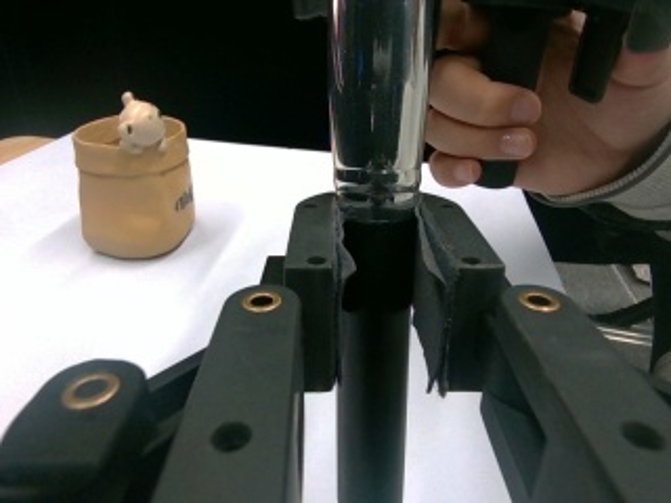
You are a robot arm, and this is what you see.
How far back from the lens is pixel x=72, y=348?
0.241 m
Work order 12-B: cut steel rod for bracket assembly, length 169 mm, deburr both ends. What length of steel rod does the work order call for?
The work order calls for a length of 169 mm.
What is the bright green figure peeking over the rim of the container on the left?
The figure is pale cream, not green.
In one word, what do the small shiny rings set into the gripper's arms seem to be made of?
Metal
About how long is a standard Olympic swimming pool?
50 metres
how far away is the spot at x=376, y=126 from the camera in this shot
0.087 m
distance camera the small pot at x=133, y=189
0.290 m
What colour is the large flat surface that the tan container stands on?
The surface is white.
